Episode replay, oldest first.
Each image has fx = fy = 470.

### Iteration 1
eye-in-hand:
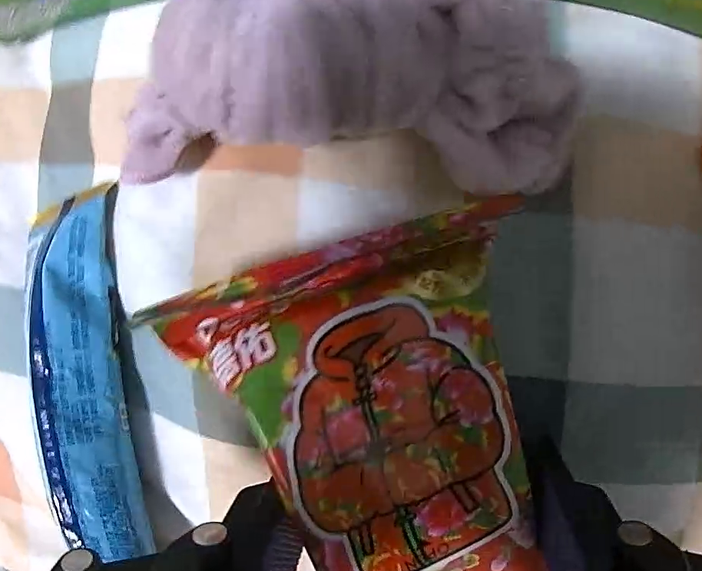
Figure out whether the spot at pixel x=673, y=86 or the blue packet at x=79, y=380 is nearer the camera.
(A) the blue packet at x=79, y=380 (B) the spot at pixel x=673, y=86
(B)
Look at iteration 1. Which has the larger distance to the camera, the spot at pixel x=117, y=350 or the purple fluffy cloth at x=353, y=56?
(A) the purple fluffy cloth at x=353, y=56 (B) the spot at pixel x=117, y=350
(B)
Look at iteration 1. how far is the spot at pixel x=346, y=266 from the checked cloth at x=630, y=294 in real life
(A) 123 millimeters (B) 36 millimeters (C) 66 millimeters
(C)

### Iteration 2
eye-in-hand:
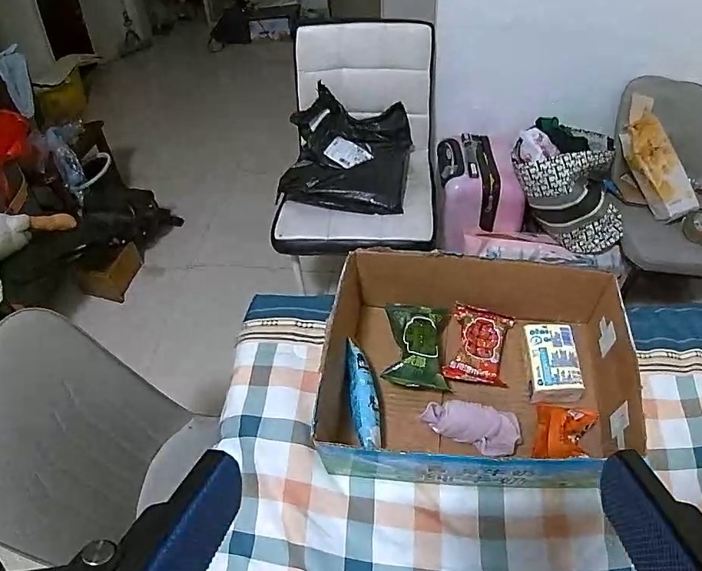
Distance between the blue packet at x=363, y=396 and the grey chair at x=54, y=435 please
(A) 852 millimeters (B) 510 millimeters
(B)
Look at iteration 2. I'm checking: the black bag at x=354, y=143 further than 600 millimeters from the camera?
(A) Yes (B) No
(A)
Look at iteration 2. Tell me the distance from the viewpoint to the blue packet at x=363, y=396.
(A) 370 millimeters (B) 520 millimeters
(B)
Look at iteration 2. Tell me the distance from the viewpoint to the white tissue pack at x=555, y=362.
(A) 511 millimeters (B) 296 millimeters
(A)
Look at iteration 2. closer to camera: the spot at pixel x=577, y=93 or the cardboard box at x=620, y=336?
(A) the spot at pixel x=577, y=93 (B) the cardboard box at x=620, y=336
(B)
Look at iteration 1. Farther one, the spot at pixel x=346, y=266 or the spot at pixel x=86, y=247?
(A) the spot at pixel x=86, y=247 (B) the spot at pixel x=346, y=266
(A)
